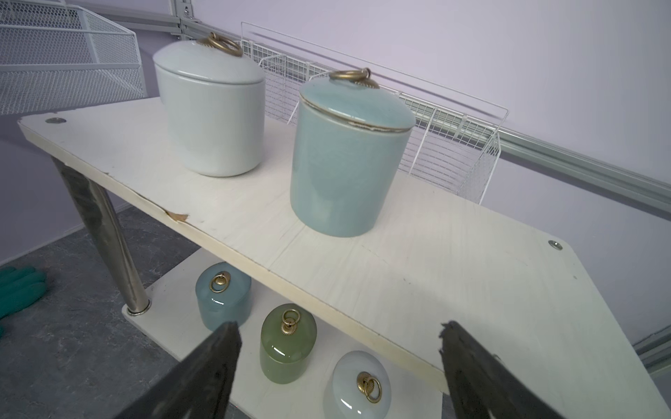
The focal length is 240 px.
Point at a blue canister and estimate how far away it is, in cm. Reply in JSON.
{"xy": [355, 123], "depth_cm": 13.5}
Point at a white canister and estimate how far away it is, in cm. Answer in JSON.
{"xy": [210, 80], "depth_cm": 15.6}
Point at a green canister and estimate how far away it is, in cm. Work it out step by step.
Location: (290, 326)
Edges: (260, 335), (310, 351)
Apparent span = √((310 - 260)² + (351 - 335)²) = 52 px
Actual span ≈ 6.8 cm
Depth = focal length · actual span / apparent span = 240 · 6.8 / 52 = 31.4 cm
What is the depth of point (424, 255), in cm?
18.8
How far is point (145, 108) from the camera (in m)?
0.27
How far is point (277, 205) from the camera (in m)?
0.20
